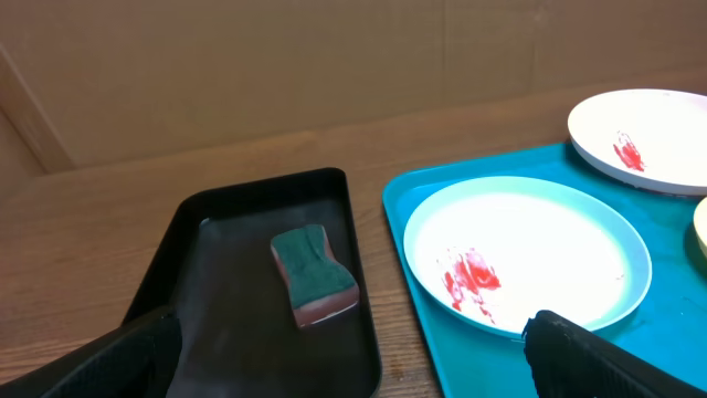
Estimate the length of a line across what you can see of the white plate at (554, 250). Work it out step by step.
Physical size ≈ 18.3 cm
Opposite edges: (409, 265), (644, 244)
Apparent size = √((644 - 409)² + (265 - 244)²) = 236 px
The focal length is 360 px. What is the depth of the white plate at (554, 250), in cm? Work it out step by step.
Depth = focal length · physical size / apparent size = 360 · 18.3 / 236 = 27.9 cm
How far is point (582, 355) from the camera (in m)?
0.074
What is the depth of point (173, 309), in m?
0.322
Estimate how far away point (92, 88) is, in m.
0.581
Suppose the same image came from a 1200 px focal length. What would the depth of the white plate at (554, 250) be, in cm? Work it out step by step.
Depth = focal length · physical size / apparent size = 1200 · 18.3 / 236 = 93.1 cm
